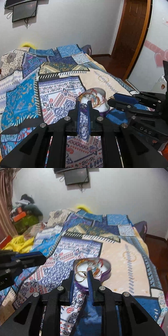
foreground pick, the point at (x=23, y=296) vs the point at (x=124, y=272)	the point at (x=23, y=296)
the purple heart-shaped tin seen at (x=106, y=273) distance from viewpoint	17.9 cm
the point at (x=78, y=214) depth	66.8 cm
